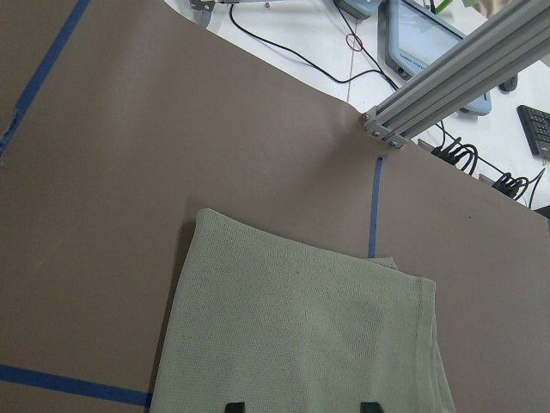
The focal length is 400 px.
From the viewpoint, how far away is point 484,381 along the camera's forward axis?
0.511m

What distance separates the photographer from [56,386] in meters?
0.295

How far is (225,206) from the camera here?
414 millimetres

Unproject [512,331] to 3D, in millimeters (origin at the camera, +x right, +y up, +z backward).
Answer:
(340, -176, -571)

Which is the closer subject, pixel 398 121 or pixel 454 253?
pixel 398 121

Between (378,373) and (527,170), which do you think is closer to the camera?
(378,373)

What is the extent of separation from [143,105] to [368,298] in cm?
32.4

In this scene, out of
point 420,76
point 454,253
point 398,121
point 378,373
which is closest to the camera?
point 378,373

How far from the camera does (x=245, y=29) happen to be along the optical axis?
26.01 inches

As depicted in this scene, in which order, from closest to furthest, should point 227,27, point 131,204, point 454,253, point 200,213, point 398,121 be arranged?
point 131,204
point 200,213
point 398,121
point 454,253
point 227,27

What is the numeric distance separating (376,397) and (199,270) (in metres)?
0.233

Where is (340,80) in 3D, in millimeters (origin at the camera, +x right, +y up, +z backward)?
(120, 237, -737)

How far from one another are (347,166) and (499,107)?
695mm

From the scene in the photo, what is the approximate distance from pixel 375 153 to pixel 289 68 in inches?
9.36

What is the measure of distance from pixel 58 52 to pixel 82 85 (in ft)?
0.129

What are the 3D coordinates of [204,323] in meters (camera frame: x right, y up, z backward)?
(-0.064, -0.103, -0.361)

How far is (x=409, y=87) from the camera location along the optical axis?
49.2 centimetres

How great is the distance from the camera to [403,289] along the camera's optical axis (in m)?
0.493

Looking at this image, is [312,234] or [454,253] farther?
[454,253]

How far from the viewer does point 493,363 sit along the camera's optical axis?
530mm

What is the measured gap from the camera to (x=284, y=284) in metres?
0.415

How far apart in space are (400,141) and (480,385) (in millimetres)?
334

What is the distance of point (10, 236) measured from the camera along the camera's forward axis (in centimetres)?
31.2
